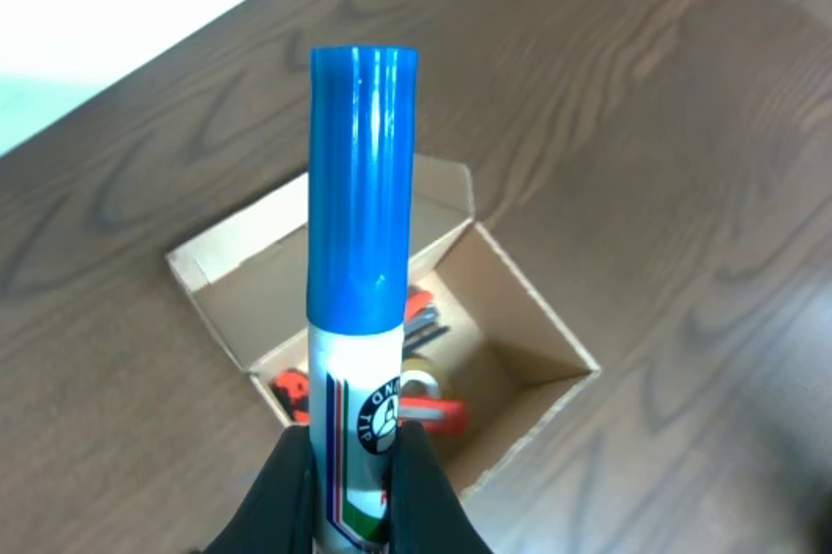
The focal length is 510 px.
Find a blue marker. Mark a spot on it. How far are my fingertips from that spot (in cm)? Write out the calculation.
Where the fingertips would meet: pixel (335, 452), depth: about 9.5 cm
Blue marker: pixel (363, 76), depth: about 6.6 cm
Forward = object depth - fingertip depth = 6.6 - 9.5 = -2.9 cm
Right of the fingertips: about 0.4 cm
Down from the fingertips: about -5.9 cm
Straight-line distance = sqrt(forward^2 + right^2 + down^2) = sqrt((-2.9)^2 + 0.4^2 + (-5.9)^2) = 6.6 cm
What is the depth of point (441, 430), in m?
0.39
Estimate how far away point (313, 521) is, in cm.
8.3
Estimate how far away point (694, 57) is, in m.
0.58
